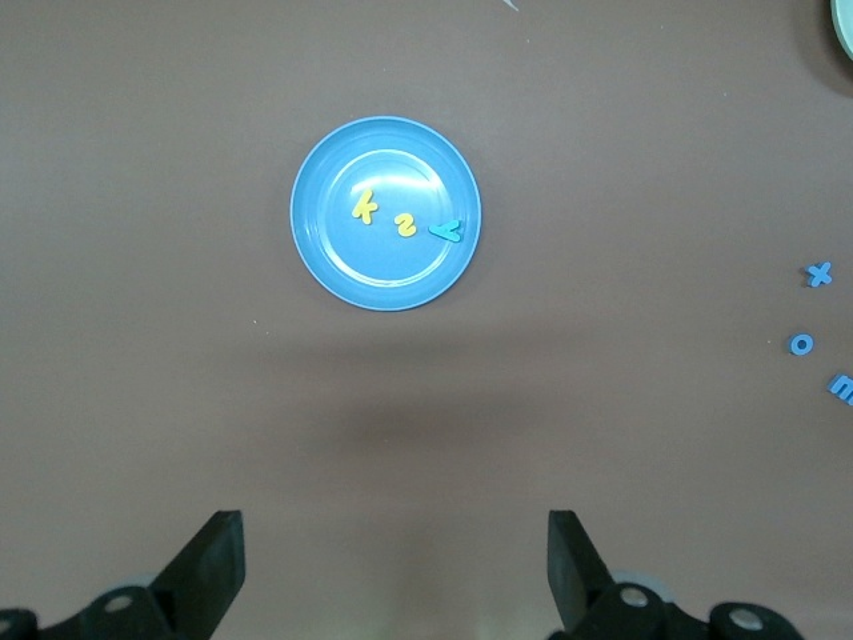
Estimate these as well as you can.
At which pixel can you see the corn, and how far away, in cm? No corn in view.
Can the camera see the blue plate right now? Yes.
